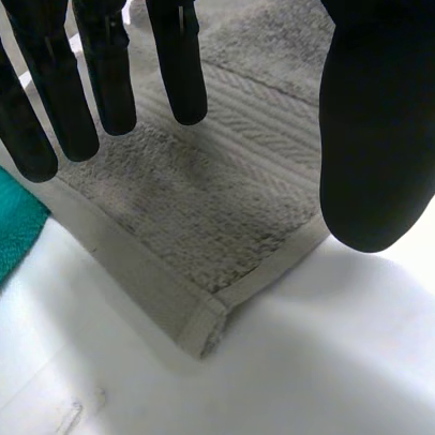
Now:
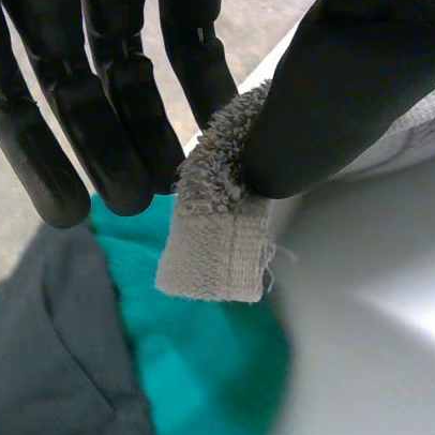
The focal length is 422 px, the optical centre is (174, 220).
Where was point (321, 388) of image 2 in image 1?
[65, 233]
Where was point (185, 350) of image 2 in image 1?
out of view
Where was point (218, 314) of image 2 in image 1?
out of view
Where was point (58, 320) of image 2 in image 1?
out of view
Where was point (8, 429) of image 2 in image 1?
out of view
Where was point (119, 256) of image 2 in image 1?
out of view
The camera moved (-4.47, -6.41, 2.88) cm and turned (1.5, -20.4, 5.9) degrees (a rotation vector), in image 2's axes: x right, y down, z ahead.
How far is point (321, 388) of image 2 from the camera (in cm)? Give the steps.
In image 1: (65, 233)
Lens distortion: small
Corrected for the turn = (65, 233) rotated by (-1.5, 20.4, -5.9) degrees = (220, 247)
Disparity in y = 247 − 388 = -141 px
Pixels from centre = 247 − 220 = 27 px
Depth = (focal length × move down − pixels from centre × move ahead) ÷ disparity = (422 × (-6.41) − 27 × 2.88) ÷ (-141) = (-2705.02 − 77.76) ÷ (-141) = -2782.78 ÷ (-141) = 19.7 cm
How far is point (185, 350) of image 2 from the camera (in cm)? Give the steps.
In image 1: out of view, so can't triangulate
Estimated depth ≈ 23.1 cm
